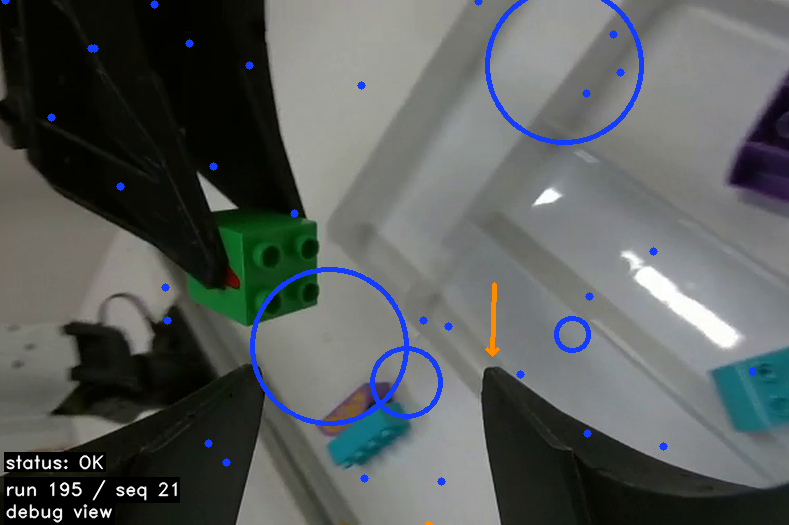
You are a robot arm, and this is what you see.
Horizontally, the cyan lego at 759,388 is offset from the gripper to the right.
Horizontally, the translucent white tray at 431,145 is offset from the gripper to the right.
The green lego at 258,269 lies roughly 0.052 metres from the fingertips.
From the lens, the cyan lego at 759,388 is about 0.234 metres away.
